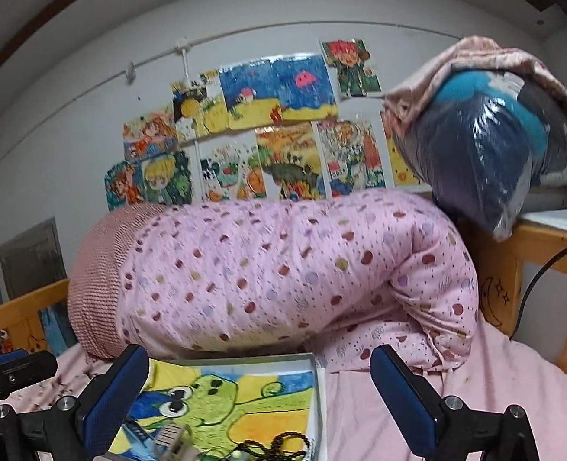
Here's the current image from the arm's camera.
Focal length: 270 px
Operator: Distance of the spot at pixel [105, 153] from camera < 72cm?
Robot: no
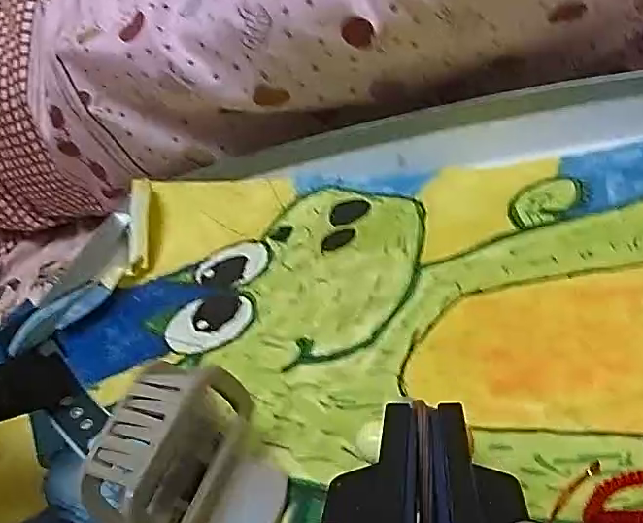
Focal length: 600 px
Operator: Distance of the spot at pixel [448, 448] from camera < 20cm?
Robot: yes
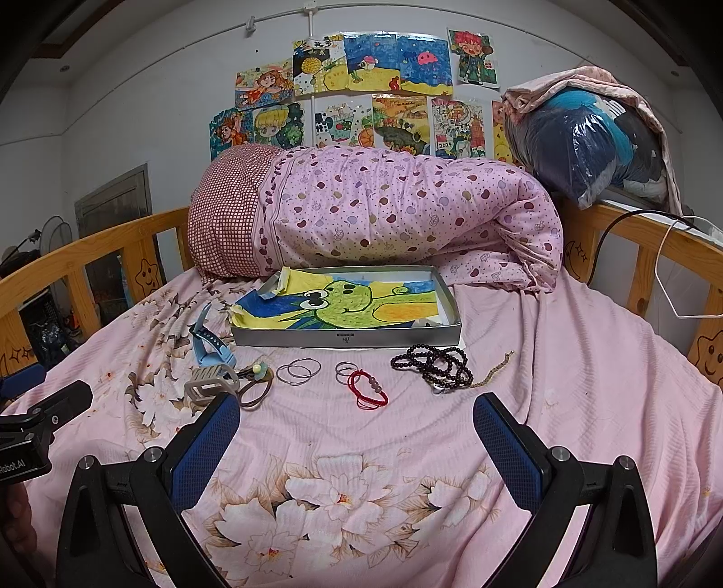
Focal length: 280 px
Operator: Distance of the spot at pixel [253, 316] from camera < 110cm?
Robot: yes
